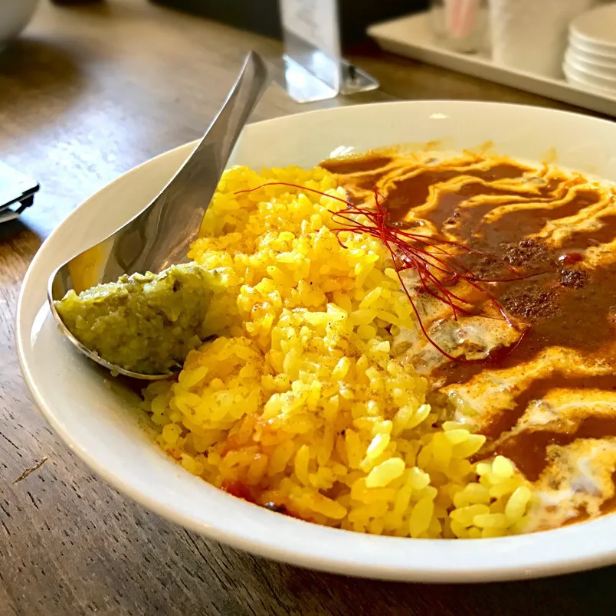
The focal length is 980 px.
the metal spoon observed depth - 363 mm
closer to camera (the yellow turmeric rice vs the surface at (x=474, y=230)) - the yellow turmeric rice
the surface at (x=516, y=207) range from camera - 399 mm
